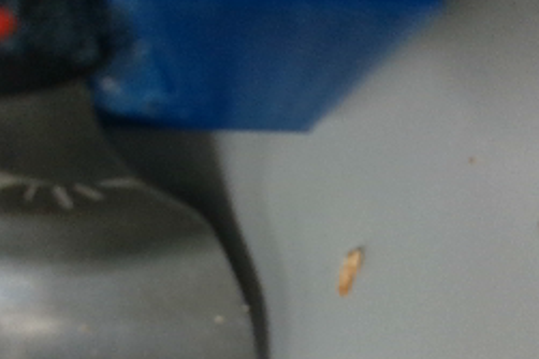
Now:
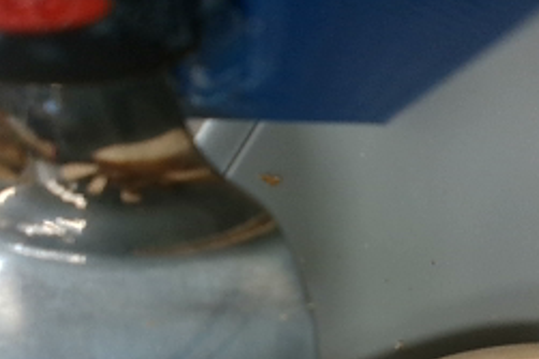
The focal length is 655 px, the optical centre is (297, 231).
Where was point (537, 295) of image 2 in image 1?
out of view
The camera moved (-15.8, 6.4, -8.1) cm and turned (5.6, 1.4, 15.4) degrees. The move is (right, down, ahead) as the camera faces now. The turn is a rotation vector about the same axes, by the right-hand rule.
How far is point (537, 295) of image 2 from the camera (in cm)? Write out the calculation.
Same point in image 1: out of view, so can't triangulate
Estimated depth: about 15.4 cm
